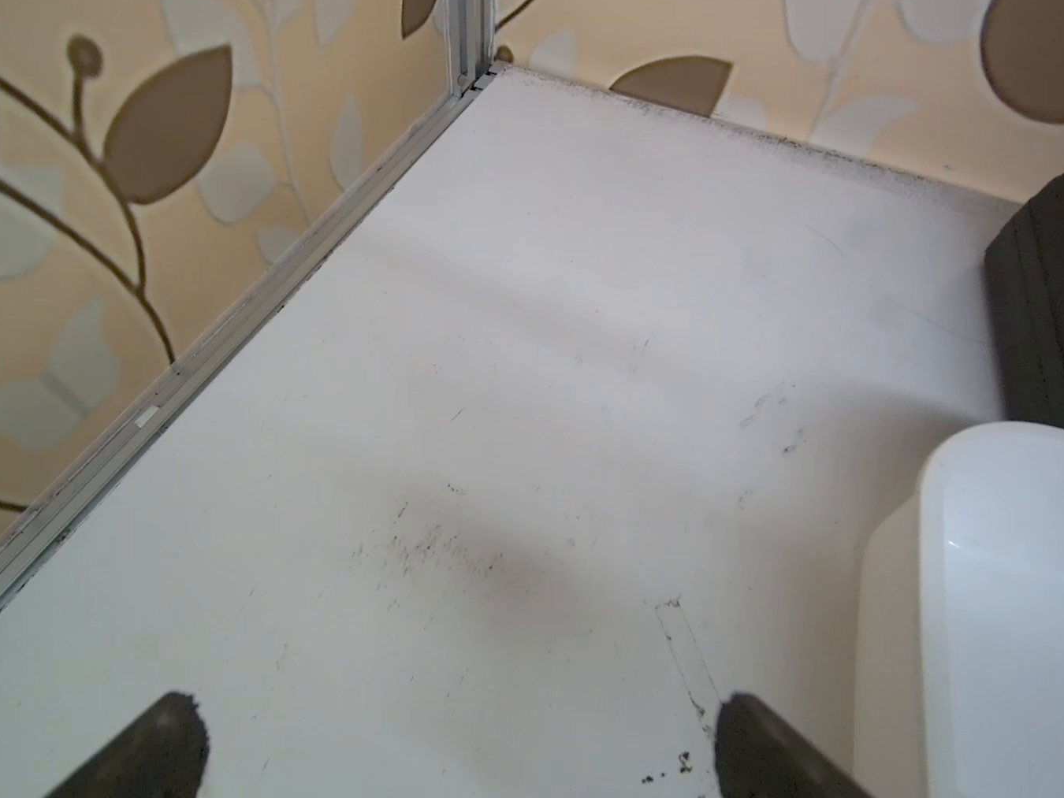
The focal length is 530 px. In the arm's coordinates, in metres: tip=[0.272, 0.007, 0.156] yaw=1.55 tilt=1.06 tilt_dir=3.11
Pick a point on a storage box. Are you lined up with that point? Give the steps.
Storage box: pixel (1058, 609)
Going straight down, the gripper lands at: (456, 766)
Error right in the image ≈ 0.271 m
Error up in the image ≈ 0.057 m
Image right, in the arm's axes = (cos(yaw), sin(yaw)) = (cos(1.55), sin(1.55)) = (0.021, 1.000)
Image up, in the arm's axes = (-sin(yaw), cos(yaw)) = (-1.000, 0.021)
Move = error right × image right + error up × image up = 0.271 × (0.021, 1.000) + 0.057 × (-1.000, 0.021) = (-0.051, 0.272) m
New position = tip + move = (0.272, 0.007) + (-0.051, 0.272) = (0.221, 0.279) m
Length of the move = √((-0.051)² + 0.272²) = 0.277 m
Lined up (within 0.02 m)? 0.277 ≥ 0.02, so no
